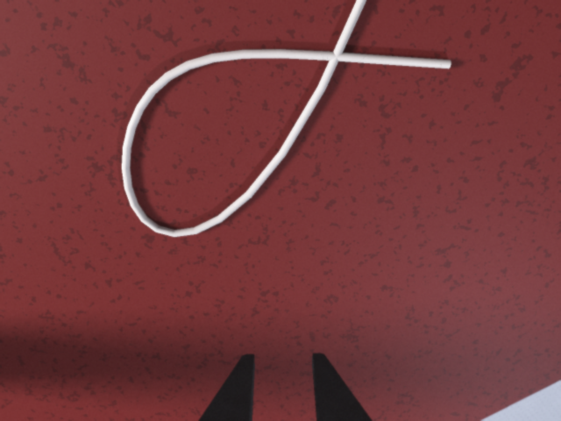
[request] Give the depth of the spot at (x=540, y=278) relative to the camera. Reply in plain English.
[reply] From the lens, the spot at (x=540, y=278) is about 31 centimeters away.
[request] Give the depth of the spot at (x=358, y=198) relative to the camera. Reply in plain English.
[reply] From the lens, the spot at (x=358, y=198) is about 28 centimeters away.
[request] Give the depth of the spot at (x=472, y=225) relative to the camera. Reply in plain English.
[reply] From the lens, the spot at (x=472, y=225) is about 29 centimeters away.
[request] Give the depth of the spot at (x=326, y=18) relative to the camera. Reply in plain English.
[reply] From the lens, the spot at (x=326, y=18) is about 23 centimeters away.
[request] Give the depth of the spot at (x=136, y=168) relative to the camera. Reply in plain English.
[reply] From the lens, the spot at (x=136, y=168) is about 27 centimeters away.
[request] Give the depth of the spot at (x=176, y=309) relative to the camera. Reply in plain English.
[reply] From the lens, the spot at (x=176, y=309) is about 31 centimeters away.
